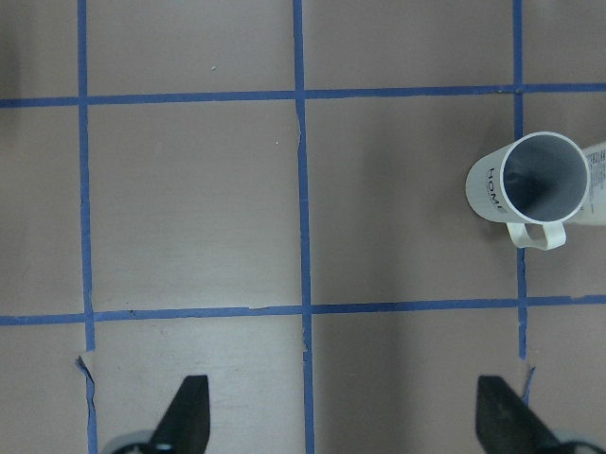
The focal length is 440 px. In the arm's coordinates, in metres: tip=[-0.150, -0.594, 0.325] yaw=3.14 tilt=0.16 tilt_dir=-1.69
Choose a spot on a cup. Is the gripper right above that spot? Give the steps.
Cup: pixel (527, 181)
Spot straight below the gripper: (314, 294)
Error right in the image ≈ 0.235 m
Error up in the image ≈ 0.118 m
Image right, in the arm's axes = (cos(yaw), sin(yaw)) = (cos(3.14), sin(3.14)) = (-1.000, 0.002)
Image up, in the arm's axes = (-sin(yaw), cos(yaw)) = (-0.002, -1.000)
Move = error right * image right + error up * image up = 0.235 * (-1.000, 0.002) + 0.118 * (-0.002, -1.000) = (-0.235, -0.118) m
Target = tip + move = (-0.150, -0.594) + (-0.235, -0.118) = (-0.385, -0.712) m
Length of the move = sqrt((-0.235)^2 + (-0.118)^2) = 0.263 m
Lined up (within 0.02 m)? 0.263 >= 0.02, so no
